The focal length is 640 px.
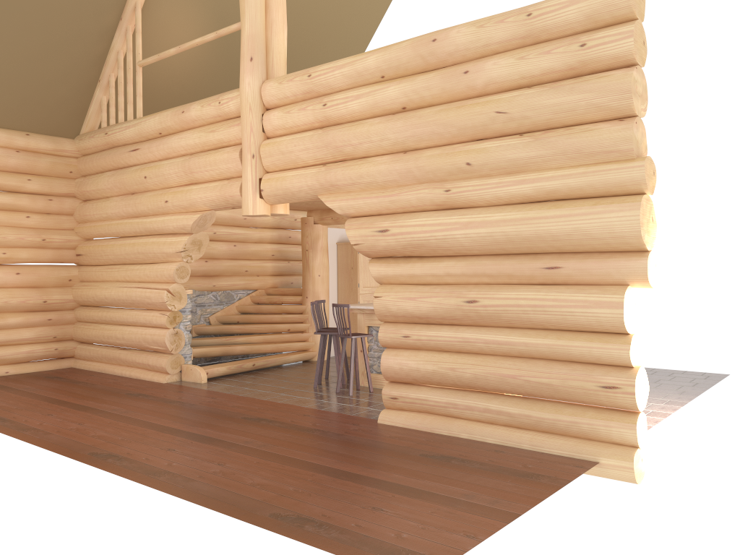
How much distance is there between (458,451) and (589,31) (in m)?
4.29

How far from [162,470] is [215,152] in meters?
5.27

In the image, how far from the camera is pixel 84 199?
40.5 ft

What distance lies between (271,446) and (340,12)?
10938 millimetres

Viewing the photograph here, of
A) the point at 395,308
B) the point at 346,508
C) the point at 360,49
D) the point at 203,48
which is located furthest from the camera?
the point at 360,49

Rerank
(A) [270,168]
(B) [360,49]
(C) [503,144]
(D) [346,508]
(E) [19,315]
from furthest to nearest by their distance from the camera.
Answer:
(B) [360,49], (E) [19,315], (A) [270,168], (C) [503,144], (D) [346,508]

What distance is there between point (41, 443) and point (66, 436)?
0.32 m

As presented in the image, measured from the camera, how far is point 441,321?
7154mm

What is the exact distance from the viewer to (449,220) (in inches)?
275

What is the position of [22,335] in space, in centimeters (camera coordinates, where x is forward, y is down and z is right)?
(1164, 106, -632)

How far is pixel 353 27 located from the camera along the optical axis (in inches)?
586

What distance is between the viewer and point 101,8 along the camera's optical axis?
11.1 metres

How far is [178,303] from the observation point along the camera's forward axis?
416 inches

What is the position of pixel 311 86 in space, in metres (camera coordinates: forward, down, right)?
(8.38, -2.50, -0.76)

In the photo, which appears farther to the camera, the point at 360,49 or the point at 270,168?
the point at 360,49

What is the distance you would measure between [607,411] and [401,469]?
202cm

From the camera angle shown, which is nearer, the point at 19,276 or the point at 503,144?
the point at 503,144

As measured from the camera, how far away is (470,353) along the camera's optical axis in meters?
6.98

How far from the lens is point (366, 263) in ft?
44.5

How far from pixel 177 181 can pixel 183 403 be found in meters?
3.65

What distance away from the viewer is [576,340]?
615 cm

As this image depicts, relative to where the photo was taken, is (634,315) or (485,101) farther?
(485,101)

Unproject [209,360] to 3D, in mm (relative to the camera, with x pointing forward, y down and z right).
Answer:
(12683, 1652, -3182)
